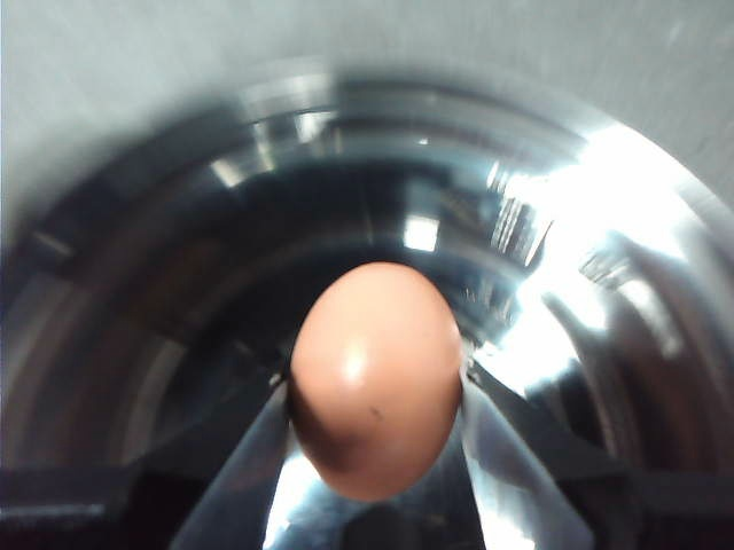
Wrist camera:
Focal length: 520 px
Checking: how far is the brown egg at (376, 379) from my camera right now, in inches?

4.1 in

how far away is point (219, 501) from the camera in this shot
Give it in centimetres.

8.2 cm

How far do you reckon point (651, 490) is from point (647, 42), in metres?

0.351 m

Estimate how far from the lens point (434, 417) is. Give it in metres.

0.110 m

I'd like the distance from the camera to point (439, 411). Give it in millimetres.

111 mm

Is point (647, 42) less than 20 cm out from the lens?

no

